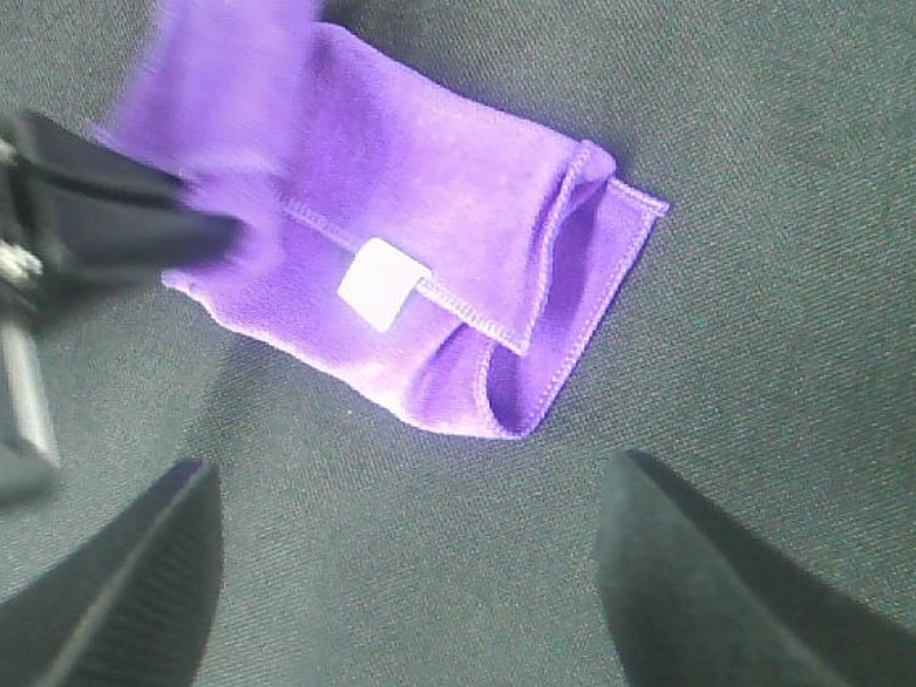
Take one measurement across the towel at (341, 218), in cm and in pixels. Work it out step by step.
True size ≈ 11.4 cm
Edge pixels: (265, 338), (430, 79)
Size in pixels = √((430 − 265)² + (338 − 79)²) = 307 px
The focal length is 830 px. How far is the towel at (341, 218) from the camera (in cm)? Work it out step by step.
Depth = focal length × true size / size in pixels = 830 × 11.4 / 307 = 30.8 cm
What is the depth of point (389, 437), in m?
0.319
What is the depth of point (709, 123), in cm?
29.3
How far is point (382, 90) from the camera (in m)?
0.308
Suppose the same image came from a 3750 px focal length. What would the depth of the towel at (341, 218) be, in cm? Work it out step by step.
Depth = focal length × true size / size in pixels = 3750 × 11.4 / 307 = 139.3 cm
